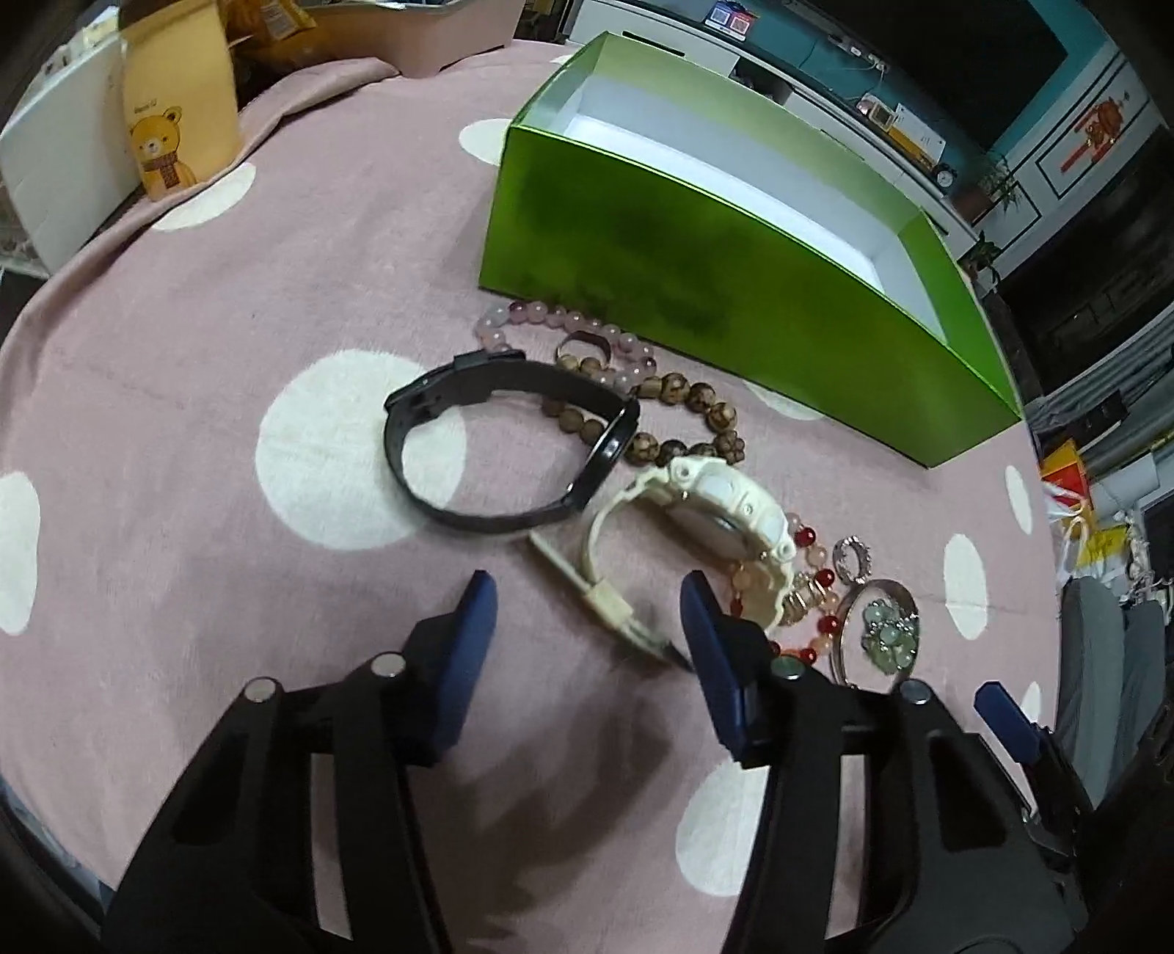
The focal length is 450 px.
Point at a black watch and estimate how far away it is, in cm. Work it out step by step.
Position in the image: (475, 376)
Edge pixels: (466, 530), (532, 361)
Apparent size = √((532 - 466)² + (530 - 361)²) = 181 px
True size ≈ 5.3 cm
Distance from the camera = focal length · true size / apparent size = 450 · 5.3 / 181 = 13.2 cm
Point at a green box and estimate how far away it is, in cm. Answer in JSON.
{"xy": [662, 200], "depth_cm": 11.8}
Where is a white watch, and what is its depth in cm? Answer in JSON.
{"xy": [711, 498], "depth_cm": 11.7}
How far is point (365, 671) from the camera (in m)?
0.072
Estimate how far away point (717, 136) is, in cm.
24.5
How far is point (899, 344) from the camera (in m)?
0.145
